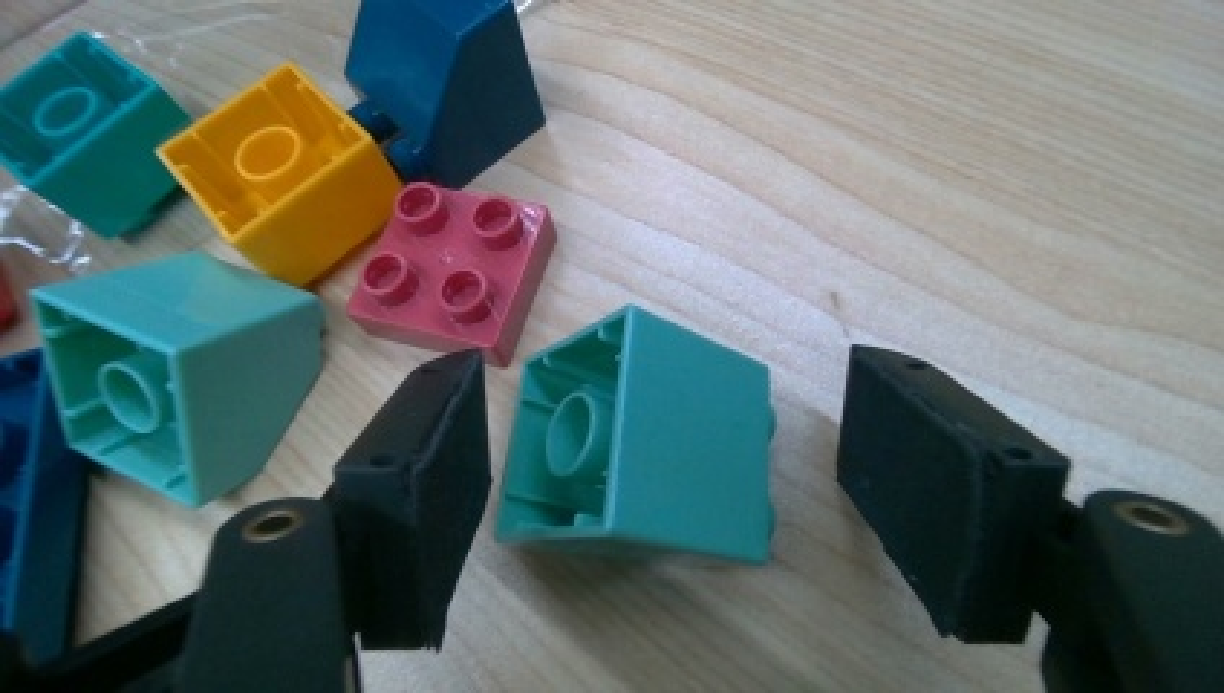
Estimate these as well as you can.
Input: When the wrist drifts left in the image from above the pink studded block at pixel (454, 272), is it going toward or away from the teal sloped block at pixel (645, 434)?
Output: Away from
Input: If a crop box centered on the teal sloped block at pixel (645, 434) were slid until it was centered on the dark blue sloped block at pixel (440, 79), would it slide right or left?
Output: Left
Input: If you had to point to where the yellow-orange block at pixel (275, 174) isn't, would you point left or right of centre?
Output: Right
